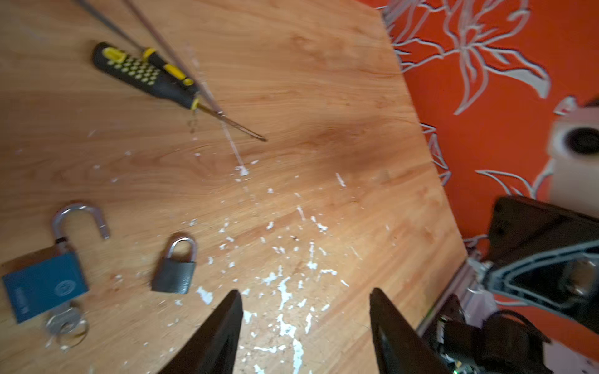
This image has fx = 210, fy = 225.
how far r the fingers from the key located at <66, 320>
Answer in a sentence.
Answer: It measures 0.207m.
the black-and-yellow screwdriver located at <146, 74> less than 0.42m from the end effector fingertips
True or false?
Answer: True.
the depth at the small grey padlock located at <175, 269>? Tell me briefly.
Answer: Roughly 0.207m from the viewpoint.
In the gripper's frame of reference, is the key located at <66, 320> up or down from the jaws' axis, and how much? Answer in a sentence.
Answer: For the arm to point straight at the key located at <66, 320>, its up/down shift in the gripper's own frame is 0.080m down.
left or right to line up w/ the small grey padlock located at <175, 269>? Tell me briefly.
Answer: The small grey padlock located at <175, 269>? left.
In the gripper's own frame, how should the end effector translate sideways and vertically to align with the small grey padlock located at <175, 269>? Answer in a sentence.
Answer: Move the gripper 0.125m to the left and 0.079m down.
